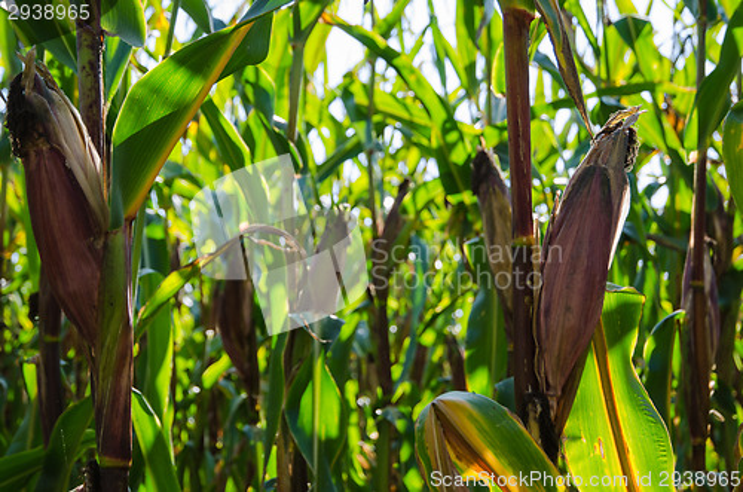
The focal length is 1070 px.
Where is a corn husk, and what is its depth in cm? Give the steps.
Location: (583, 253)
Endpoints: (553, 410), (618, 113)
Apparent span = sqrt((618 - 553)**2 + (410 - 113)**2) = 304 px
Real span ~ 26.2 cm
Distance from the camera = focal length * real span / apparent span = 1070 * 26.2 / 304 = 92.2 cm
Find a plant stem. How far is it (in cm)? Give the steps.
Location: (522, 198)
Endpoints: (513, 8), (525, 421)
Apparent span = sqrt((525 - 513)**2 + (421 - 8)**2) = 413 px
Real span ~ 36.9 cm
Distance from the camera = focal length * real span / apparent span = 1070 * 36.9 / 413 = 95.6 cm
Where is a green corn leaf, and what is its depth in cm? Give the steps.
Location: (431, 103)
Endpoints: (326, 12), (468, 183)
Apparent span = sqrt((468 - 326)**2 + (183 - 12)**2) = 222 px
Real span ~ 27.7 cm
Distance from the camera = focal length * real span / apparent span = 1070 * 27.7 / 222 = 133.5 cm
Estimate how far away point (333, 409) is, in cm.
121.6
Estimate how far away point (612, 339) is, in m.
0.992
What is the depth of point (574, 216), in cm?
91.9
